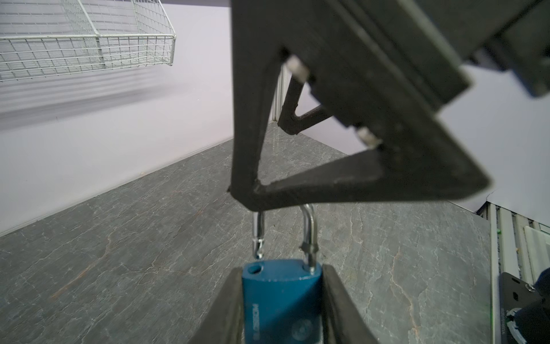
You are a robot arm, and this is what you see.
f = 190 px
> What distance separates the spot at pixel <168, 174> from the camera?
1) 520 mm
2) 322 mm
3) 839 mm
1)
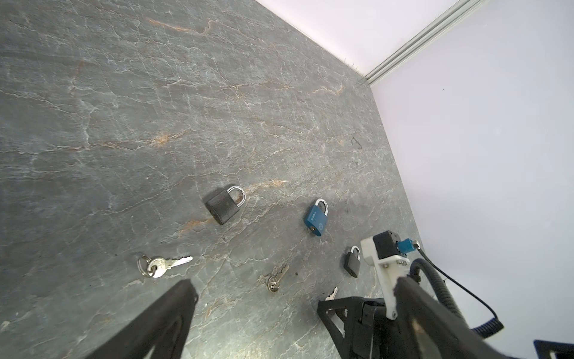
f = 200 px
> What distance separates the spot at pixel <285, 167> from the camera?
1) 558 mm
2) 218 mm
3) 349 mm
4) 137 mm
3)
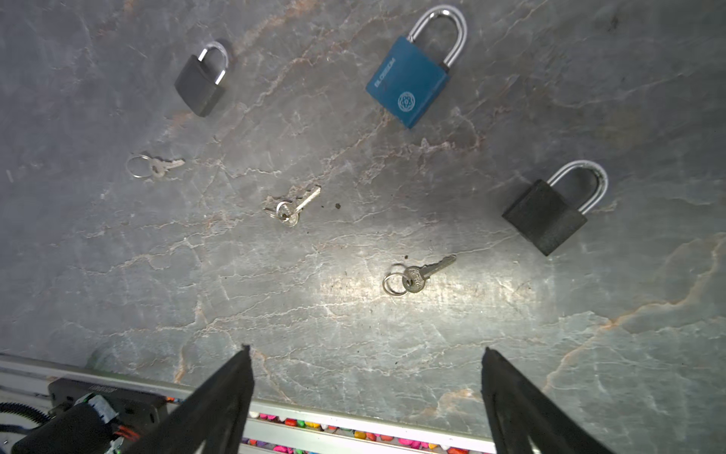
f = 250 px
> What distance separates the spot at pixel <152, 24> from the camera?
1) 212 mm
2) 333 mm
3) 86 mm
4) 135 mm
1)
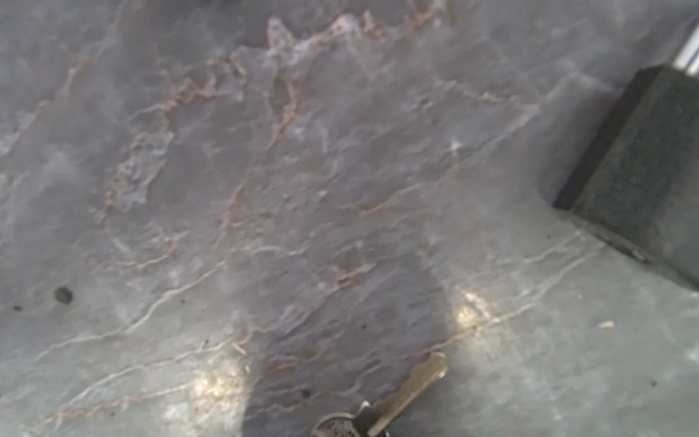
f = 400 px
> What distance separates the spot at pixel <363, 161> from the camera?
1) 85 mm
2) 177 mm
1)
